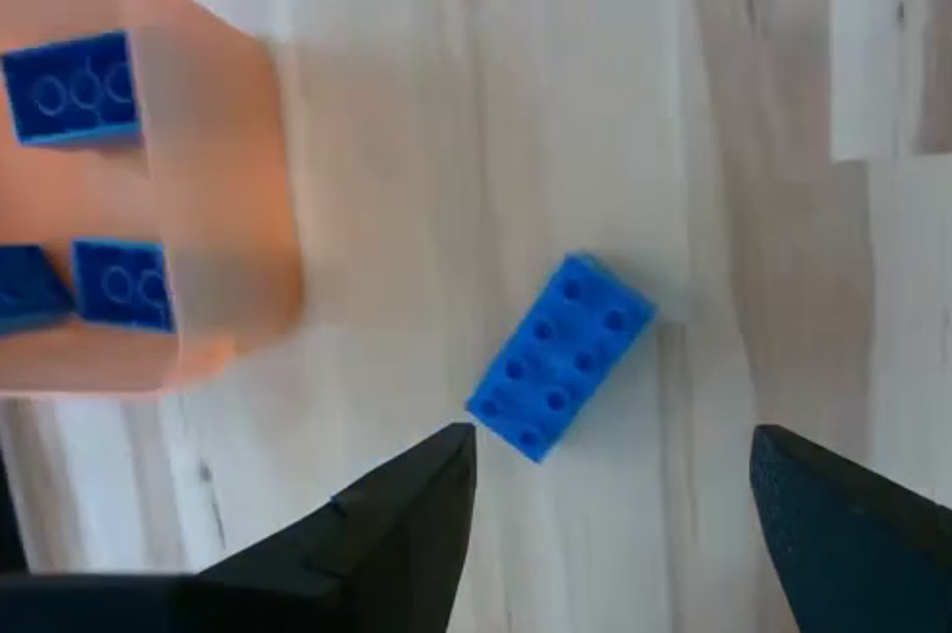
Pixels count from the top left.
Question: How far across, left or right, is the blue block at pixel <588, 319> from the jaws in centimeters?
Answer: 0.4 cm to the left

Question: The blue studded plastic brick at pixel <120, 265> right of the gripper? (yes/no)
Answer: no

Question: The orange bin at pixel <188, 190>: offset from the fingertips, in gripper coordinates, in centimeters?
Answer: 12.1 cm to the left, then 3.7 cm up, then 8.8 cm forward

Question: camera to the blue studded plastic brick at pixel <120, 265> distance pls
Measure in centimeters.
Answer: 22.7 cm

